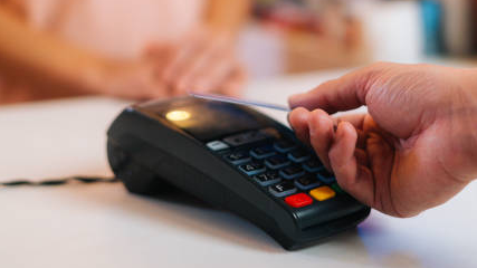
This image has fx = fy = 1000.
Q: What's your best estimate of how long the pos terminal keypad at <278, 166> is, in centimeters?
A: 8.3 centimeters
